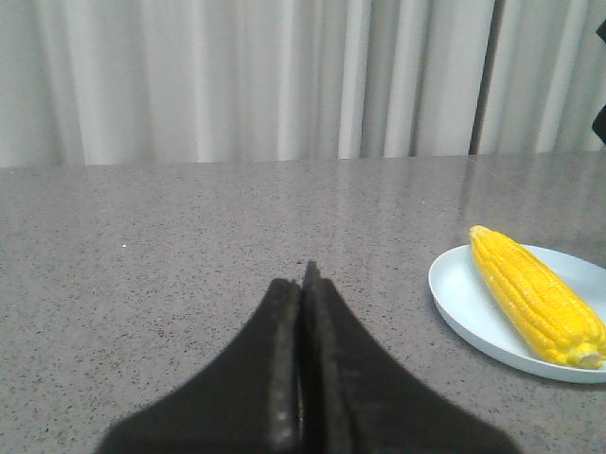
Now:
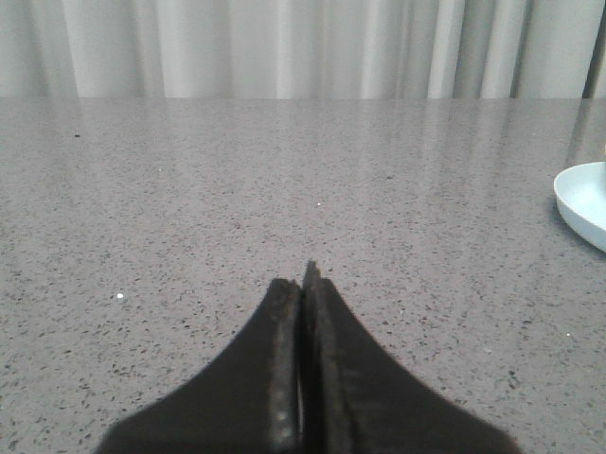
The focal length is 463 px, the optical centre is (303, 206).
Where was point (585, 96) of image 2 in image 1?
[471, 153]
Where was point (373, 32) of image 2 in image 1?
[286, 103]
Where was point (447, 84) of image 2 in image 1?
[354, 147]
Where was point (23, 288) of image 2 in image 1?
out of view
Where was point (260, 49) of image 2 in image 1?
[180, 117]
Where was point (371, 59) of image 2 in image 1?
[285, 126]
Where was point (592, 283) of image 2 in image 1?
[451, 373]
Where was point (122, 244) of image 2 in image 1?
[52, 364]
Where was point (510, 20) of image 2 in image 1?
[405, 92]
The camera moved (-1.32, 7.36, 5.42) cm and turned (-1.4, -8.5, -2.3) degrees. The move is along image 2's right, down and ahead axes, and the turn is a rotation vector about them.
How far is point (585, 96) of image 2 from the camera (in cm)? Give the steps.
In image 1: (471, 153)
Lens distortion: small
Without the rotation = (471, 153) rotated by (1.4, 8.5, 2.3) degrees = (557, 146)
Parallax in y = 146 - 96 = 50 px
Pixels from centre = 146 - 206 = -60 px
Depth = (focal length · move down - pixels from centre · move ahead) / parallax = (463 · 7.36 - (-60) · 5.42) / 50 = (3407.68 - (-325.2)) / 50 = 3732.88 / 50 = 74.7 cm
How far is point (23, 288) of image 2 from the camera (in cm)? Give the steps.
In image 1: out of view, so can't triangulate
Depth ≈ 26.2 cm
